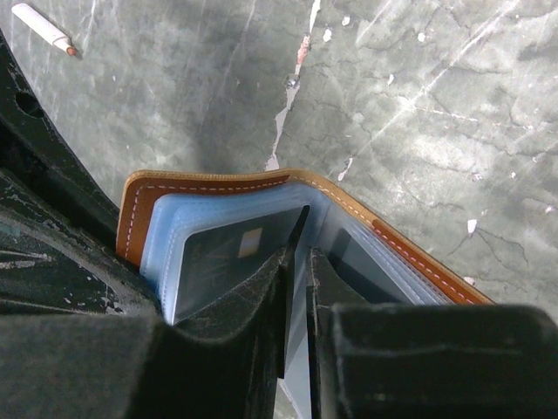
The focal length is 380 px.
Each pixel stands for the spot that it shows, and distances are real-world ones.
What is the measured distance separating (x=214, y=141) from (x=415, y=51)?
0.110 meters

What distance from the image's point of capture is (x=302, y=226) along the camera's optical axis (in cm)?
14.7

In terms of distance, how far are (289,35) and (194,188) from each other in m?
0.073

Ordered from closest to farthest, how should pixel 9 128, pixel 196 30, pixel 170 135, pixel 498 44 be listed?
pixel 498 44 < pixel 9 128 < pixel 196 30 < pixel 170 135

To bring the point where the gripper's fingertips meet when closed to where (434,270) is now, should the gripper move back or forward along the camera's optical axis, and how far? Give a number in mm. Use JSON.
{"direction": "back", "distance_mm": 31}

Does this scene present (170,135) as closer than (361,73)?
No

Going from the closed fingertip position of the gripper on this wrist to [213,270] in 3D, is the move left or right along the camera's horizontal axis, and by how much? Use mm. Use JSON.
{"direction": "left", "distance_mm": 30}

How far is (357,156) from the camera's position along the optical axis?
0.440 ft

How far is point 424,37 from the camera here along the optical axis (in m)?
0.109

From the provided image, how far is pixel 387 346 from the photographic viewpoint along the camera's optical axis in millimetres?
31

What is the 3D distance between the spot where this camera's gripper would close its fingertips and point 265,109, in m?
0.063

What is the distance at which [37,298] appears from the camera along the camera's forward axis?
13.2 centimetres

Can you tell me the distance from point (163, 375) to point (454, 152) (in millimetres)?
101

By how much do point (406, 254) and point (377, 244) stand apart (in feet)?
0.035

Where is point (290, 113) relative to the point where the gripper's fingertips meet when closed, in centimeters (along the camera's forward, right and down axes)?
(0.4, -0.3, -5.6)

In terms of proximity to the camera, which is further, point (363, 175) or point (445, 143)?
point (363, 175)

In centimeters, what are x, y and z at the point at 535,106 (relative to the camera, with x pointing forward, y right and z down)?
(9.2, 6.7, -2.7)

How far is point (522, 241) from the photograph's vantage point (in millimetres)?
100

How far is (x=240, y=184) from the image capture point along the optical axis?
0.128 metres

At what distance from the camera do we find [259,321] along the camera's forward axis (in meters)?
0.078

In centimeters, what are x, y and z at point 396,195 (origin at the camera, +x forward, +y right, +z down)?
(12.6, 4.0, -0.5)

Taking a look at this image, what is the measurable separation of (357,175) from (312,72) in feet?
0.138

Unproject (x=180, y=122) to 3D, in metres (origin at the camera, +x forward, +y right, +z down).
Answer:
(0.210, -0.053, -0.047)

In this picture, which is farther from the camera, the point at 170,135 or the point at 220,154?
the point at 170,135

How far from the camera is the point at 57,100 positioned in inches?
13.34

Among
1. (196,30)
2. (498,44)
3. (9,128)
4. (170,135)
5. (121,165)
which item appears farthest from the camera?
(121,165)

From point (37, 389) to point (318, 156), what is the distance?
125 mm
